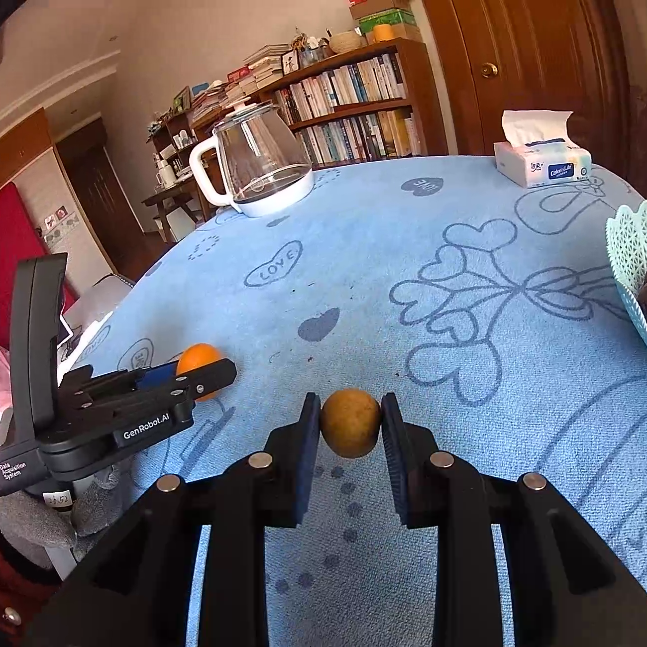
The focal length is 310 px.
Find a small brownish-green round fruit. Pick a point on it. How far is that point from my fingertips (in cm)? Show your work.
Where the fingertips would meet: at (350, 410), depth ≈ 12.9 cm
Small brownish-green round fruit: at (350, 412), depth ≈ 11.1 cm
Ahead = object depth - fingertip depth = 11.1 - 12.9 = -1.8 cm
Right of the fingertips ≈ 0.0 cm
Down from the fingertips ≈ -0.4 cm
Distance = sqrt(ahead^2 + right^2 + down^2) = sqrt((-1.8)^2 + 0.0^2 + (-0.4)^2) = 1.8 cm
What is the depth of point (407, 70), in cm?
84.4
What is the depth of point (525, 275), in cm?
21.7
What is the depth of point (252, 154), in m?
0.432
